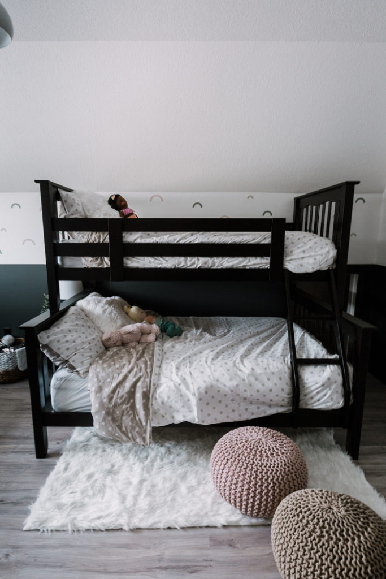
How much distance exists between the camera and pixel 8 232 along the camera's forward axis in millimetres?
3125

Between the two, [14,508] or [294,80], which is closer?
[14,508]

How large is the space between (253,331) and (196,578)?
5.38ft

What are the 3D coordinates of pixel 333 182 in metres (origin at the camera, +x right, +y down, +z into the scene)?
(1.24, -0.94, 3.00)

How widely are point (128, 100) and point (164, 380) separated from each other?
197 cm

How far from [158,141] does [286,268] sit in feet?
4.78

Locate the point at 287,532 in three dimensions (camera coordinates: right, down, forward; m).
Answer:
(0.33, 0.84, 1.17)

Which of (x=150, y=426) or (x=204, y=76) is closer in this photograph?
(x=150, y=426)

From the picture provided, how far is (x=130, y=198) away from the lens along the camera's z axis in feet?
9.96

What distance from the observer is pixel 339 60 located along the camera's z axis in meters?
2.22

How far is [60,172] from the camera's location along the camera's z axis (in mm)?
2914

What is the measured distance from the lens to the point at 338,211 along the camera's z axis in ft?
6.95

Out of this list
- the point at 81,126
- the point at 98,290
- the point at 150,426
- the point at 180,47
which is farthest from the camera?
the point at 98,290

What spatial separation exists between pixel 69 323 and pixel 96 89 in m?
1.65

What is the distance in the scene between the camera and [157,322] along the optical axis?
2689 mm

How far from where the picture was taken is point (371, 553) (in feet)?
3.48

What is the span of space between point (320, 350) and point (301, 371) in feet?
0.98

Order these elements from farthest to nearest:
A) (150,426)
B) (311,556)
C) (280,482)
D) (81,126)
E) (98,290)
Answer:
(98,290)
(81,126)
(150,426)
(280,482)
(311,556)

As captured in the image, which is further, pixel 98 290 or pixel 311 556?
pixel 98 290

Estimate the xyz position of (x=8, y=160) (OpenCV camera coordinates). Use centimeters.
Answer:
(-155, -108, 283)

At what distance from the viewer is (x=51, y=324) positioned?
6.72 feet

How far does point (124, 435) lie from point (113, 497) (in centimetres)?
29

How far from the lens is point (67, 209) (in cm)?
232
